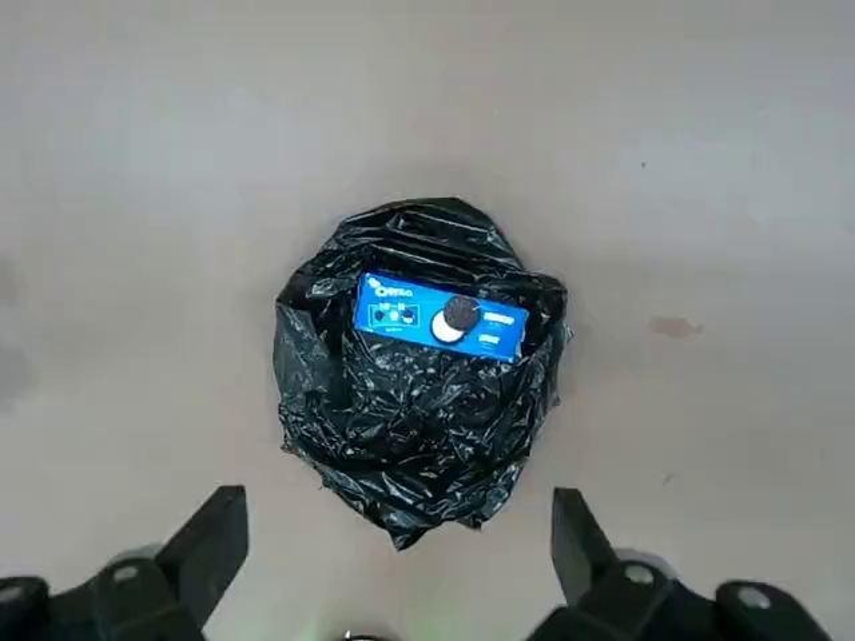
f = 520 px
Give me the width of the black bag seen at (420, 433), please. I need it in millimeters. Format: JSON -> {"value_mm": 330}
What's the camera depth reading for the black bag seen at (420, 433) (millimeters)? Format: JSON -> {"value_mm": 633}
